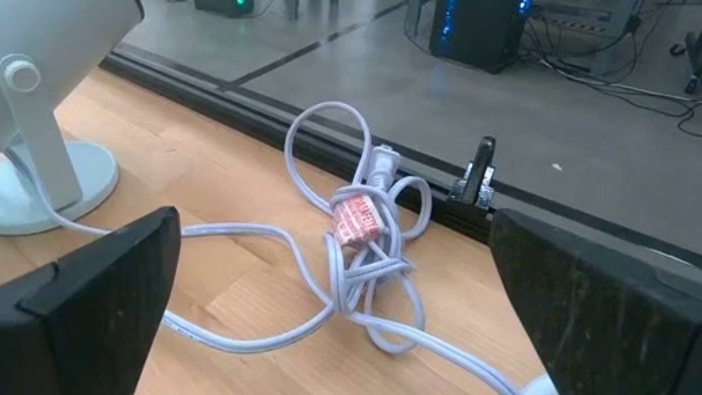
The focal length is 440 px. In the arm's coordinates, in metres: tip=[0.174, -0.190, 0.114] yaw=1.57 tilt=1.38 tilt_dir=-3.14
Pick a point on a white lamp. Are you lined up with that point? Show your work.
White lamp: pixel (12, 6)
Where the gripper would land if lowered straight down: below the image
Gap right in the image ≈ -0.164 m
Gap up in the image ≈ 0.166 m
Image right, in the arm's axes = (cos(yaw), sin(yaw)) = (cos(1.57), sin(1.57)) = (0.001, 1.000)
Image up, in the arm's axes = (-sin(yaw), cos(yaw)) = (-1.000, 0.001)
Move = gap right * image right + gap up * image up = -0.164 * (0.001, 1.000) + 0.166 * (-1.000, 0.001) = (-0.166, -0.164) m
Target = tip + move = (0.174, -0.190) + (-0.166, -0.164) = (0.008, -0.354) m
Length of the move = sqrt((-0.166)^2 + (-0.164)^2) = 0.233 m
Lined up (within 0.02 m)? 0.233 >= 0.02, so no
